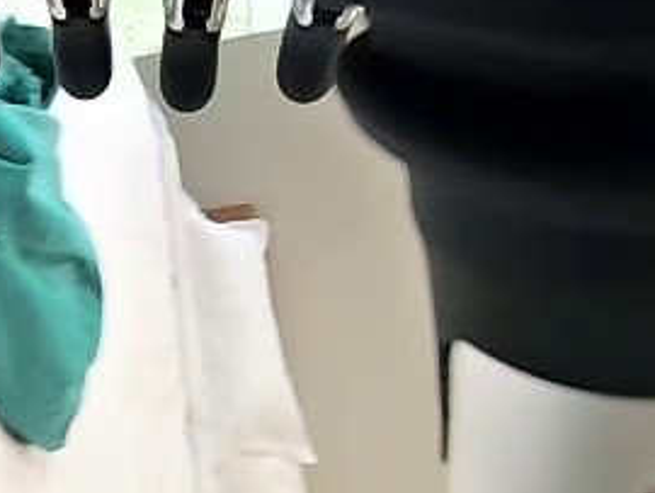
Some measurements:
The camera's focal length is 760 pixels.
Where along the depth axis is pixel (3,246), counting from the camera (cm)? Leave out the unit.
35.2
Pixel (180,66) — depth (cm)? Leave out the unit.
16.9
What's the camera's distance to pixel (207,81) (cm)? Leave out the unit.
17.3
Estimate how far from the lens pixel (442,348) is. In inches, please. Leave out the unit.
2.9
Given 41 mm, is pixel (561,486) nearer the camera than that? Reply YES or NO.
NO
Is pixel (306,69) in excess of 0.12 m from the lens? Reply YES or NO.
YES
